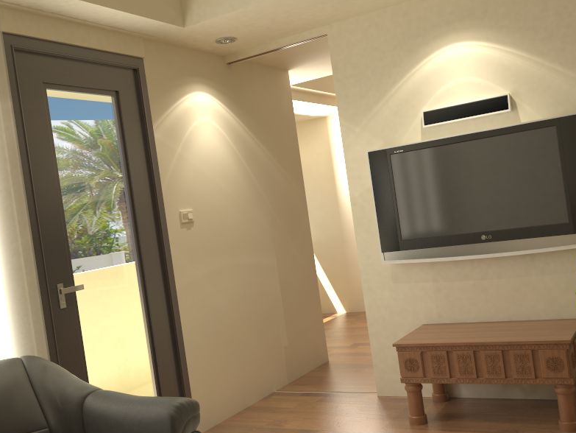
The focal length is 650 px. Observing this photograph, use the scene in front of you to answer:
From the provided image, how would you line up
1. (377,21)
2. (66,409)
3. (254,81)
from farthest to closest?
(254,81) → (377,21) → (66,409)

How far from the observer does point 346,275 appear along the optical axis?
27.0ft

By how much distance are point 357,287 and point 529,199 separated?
4.54 meters

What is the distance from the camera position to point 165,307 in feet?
13.8

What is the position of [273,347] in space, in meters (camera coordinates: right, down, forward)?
(-0.11, 1.03, 5.11)

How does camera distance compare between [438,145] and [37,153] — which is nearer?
[37,153]

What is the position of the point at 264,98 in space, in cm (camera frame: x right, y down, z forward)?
(-19, -98, 542)

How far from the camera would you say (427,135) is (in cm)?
420

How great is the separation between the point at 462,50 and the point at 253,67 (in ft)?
6.21

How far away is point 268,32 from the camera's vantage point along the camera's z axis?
452 centimetres

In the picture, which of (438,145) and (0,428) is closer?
(0,428)

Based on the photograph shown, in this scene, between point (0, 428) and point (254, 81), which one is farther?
point (254, 81)

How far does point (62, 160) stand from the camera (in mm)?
3699

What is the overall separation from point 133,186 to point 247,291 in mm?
1288

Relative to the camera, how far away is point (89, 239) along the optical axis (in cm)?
380

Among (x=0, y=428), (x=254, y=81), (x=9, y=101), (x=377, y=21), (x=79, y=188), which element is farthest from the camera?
(x=254, y=81)

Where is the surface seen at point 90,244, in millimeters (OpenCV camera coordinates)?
(-1129, 158, 3795)

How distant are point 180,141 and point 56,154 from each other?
984mm

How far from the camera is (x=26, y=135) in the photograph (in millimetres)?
3490

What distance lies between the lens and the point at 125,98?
4.12 m

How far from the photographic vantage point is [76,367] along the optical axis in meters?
3.58

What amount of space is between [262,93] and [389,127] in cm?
145

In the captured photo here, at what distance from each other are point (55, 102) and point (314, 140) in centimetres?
492
